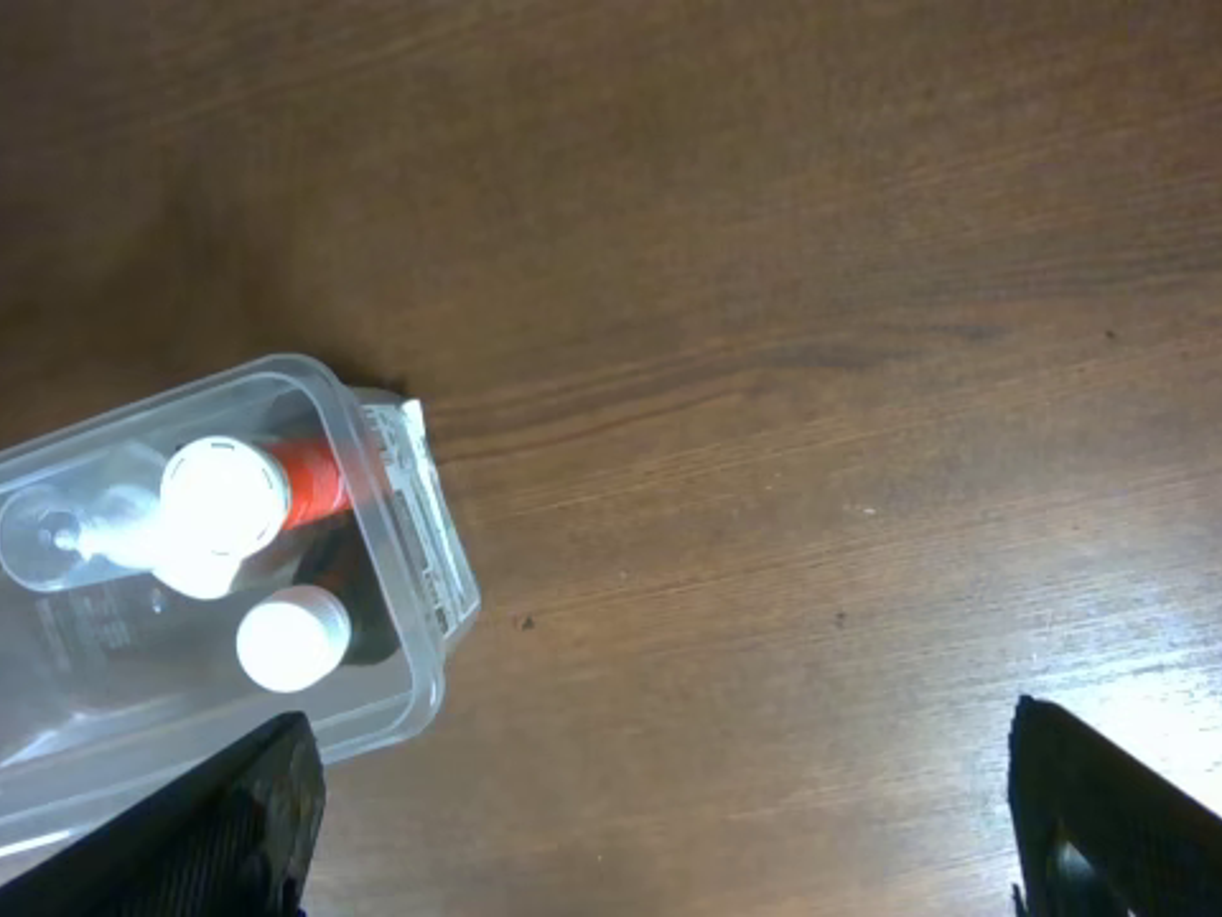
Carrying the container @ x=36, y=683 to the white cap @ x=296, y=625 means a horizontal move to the right in the frame.
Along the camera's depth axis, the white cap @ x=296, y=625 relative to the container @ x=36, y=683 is closer.
